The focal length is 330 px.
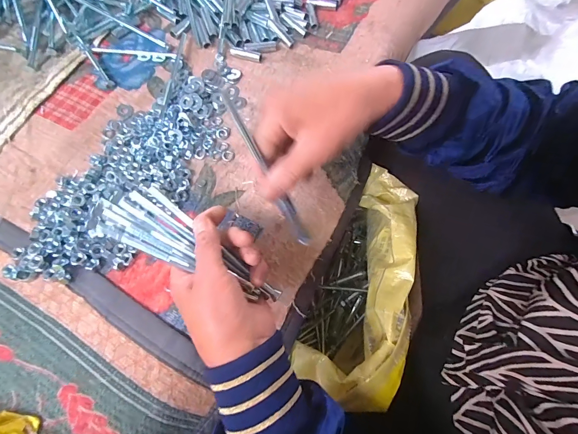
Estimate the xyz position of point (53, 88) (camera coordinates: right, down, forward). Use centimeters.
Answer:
(-30.7, -16.7, 42.4)

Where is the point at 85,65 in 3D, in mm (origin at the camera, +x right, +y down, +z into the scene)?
(-273, -204, 436)

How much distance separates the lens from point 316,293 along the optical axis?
52.9 centimetres

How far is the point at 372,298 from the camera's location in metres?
0.358

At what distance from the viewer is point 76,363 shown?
0.956 feet

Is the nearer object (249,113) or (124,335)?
(124,335)

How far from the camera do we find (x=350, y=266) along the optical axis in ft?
1.815

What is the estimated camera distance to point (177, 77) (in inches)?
16.87

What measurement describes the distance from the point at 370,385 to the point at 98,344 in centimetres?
25.4

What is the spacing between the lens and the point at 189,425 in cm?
30.0

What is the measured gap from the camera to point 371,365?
12.21 inches

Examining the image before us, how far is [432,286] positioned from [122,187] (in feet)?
1.319

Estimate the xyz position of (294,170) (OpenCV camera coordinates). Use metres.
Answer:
(0.005, -0.036, 0.250)

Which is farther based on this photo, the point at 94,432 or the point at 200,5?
the point at 200,5

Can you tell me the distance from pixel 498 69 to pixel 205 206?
1.603 feet

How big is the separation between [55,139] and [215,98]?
0.645 feet

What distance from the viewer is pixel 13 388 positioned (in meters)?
0.287

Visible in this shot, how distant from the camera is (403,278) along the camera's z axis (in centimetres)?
34.6

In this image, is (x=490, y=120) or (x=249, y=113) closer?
(x=490, y=120)

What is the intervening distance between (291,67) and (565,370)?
1.342 ft

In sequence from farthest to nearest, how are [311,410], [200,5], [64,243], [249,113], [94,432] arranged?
[200,5] > [249,113] > [64,243] > [94,432] > [311,410]

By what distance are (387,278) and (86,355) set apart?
11.93 inches

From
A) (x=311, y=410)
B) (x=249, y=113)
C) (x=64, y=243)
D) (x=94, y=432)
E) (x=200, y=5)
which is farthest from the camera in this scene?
(x=200, y=5)
